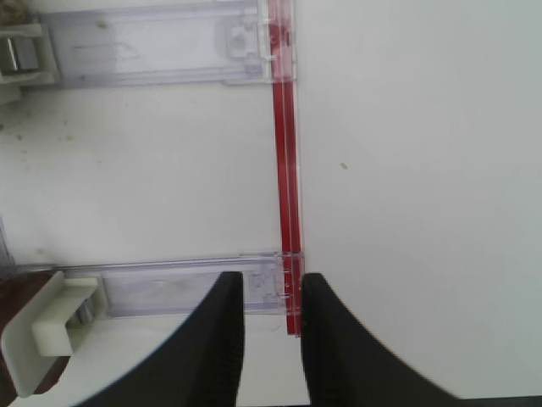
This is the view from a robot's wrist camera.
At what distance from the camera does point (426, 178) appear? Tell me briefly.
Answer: In camera coordinates, point (426, 178) has a depth of 0.215 m.
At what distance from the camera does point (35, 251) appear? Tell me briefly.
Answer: In camera coordinates, point (35, 251) has a depth of 0.232 m.
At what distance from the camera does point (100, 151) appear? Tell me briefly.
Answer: In camera coordinates, point (100, 151) has a depth of 0.213 m.
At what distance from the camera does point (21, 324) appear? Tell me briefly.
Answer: In camera coordinates, point (21, 324) has a depth of 0.189 m.
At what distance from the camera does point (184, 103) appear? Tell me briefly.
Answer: In camera coordinates, point (184, 103) has a depth of 0.204 m.
